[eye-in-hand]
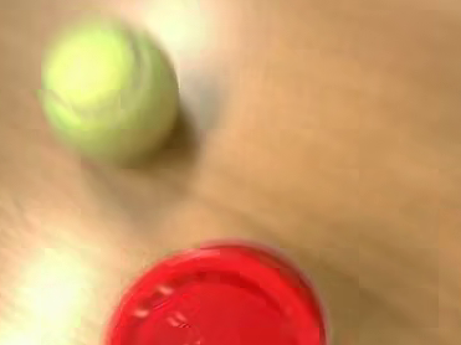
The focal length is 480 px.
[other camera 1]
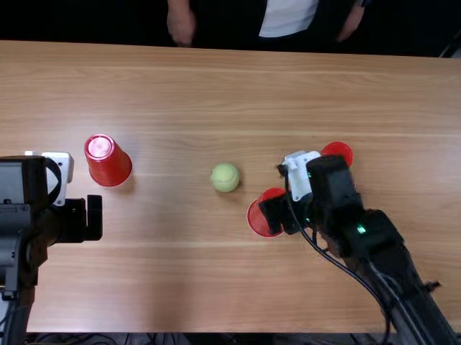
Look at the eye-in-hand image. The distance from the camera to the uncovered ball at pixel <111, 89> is 7.9 inches.
